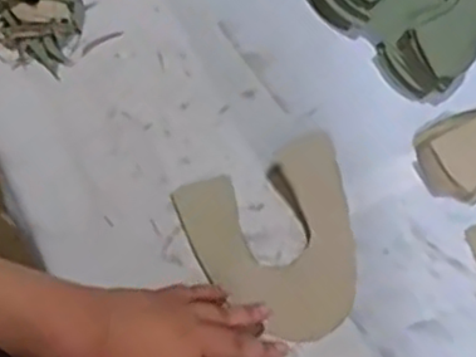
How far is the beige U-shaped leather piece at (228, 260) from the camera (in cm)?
68.0
